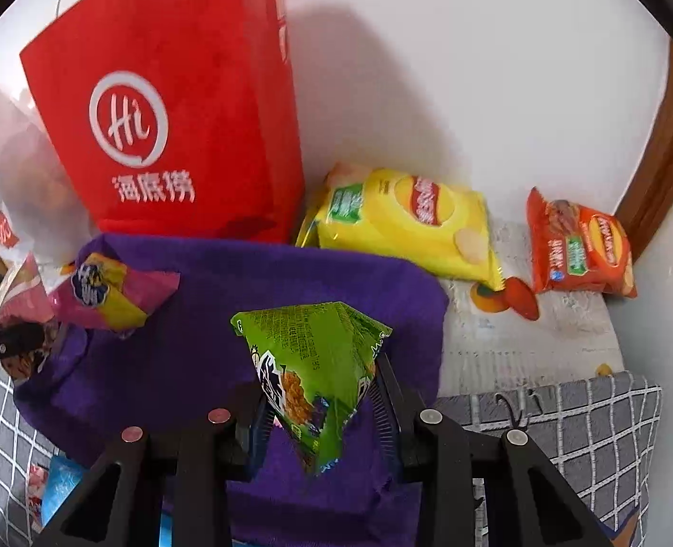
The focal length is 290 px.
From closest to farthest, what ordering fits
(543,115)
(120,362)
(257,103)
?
(257,103)
(120,362)
(543,115)

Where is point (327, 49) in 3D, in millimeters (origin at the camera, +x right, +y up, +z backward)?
(-6, 201, -208)

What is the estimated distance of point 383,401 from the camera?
0.085 m

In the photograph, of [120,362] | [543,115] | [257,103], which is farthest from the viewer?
[543,115]

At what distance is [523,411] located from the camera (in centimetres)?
17.2

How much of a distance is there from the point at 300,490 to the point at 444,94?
340mm

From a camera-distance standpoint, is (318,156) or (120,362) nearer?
(120,362)

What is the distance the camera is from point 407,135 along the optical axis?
27.1cm

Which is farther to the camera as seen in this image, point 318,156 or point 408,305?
point 318,156

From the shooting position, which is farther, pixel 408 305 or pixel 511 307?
pixel 511 307

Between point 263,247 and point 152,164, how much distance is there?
117 millimetres

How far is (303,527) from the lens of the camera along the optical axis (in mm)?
124

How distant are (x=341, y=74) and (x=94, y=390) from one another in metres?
0.356

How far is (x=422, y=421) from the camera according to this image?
0.073m

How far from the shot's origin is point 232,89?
0.138 metres

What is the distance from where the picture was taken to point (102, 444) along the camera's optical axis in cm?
14.3

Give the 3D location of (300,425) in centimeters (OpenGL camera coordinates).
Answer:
(-1.0, -4.3, -7.5)

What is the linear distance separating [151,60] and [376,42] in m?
0.183

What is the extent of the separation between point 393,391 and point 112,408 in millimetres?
222

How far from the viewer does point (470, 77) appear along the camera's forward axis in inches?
8.26

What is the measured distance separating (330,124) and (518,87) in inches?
7.82

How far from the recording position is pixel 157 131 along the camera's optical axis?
0.163 meters

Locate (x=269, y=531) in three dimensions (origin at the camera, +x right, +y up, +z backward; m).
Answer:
(-0.038, -0.150, -0.119)
